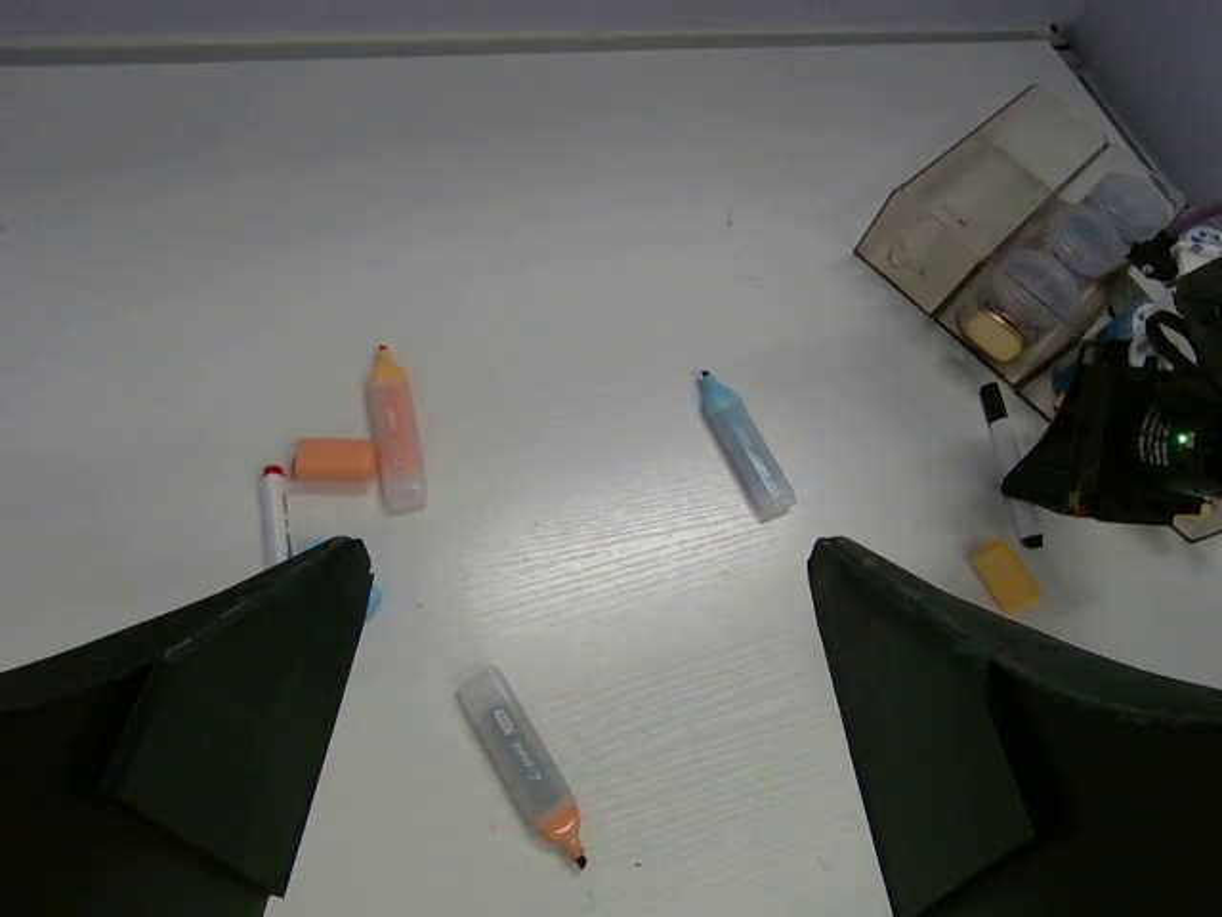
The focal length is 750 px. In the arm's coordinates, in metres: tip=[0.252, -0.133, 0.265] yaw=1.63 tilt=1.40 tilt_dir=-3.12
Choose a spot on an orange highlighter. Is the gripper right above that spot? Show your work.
Orange highlighter: pixel (541, 793)
Where the gripper would land: (505, 743)
Error right in the image ≈ 0.019 m
Error up in the image ≈ -0.021 m
Image right, in the arm's axes = (cos(yaw), sin(yaw)) = (cos(1.63), sin(1.63)) = (-0.059, 0.998)
Image up, in the arm's axes = (-sin(yaw), cos(yaw)) = (-0.998, -0.059)
Move = error right × image right + error up × image up = 0.019 × (-0.059, 0.998) + (-0.021) × (-0.998, -0.059) = (0.020, 0.020) m
Target = tip + move = (0.252, -0.133) + (0.020, 0.020) = (0.272, -0.113) m
Distance to move = √(0.020² + 0.020²) = 0.028 m
Lined up (within 0.02 m)? 0.028 ≥ 0.02, so no
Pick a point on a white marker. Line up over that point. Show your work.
White marker: pixel (1024, 516)
Where the gripper would land: (505, 743)
Error right in the image ≈ 0.331 m
Error up in the image ≈ 0.153 m
Image right, in the arm's axes = (cos(yaw), sin(yaw)) = (cos(1.63), sin(1.63)) = (-0.059, 0.998)
Image up, in the arm's axes = (-sin(yaw), cos(yaw)) = (-0.998, -0.059)
Move = error right × image right + error up × image up = 0.331 × (-0.059, 0.998) + 0.153 × (-0.998, -0.059) = (-0.172, 0.321) m
Target = tip + move = (0.252, -0.133) + (-0.172, 0.321) = (0.080, 0.188) m
Distance to move = √((-0.172)² + 0.321²) = 0.364 m
Lined up to begin with (within 0.02 m)? 0.364 ≥ 0.02, so no
